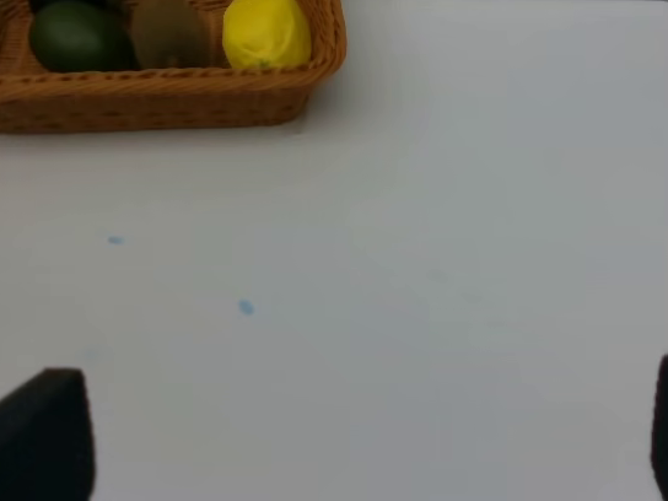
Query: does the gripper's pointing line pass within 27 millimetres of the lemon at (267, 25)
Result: No.
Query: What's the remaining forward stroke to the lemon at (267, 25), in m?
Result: 0.375 metres.
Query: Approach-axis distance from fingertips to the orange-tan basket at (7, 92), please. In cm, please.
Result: 31.5 centimetres.
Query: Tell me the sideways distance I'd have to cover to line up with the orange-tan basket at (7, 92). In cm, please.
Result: 19.5 centimetres to the left.
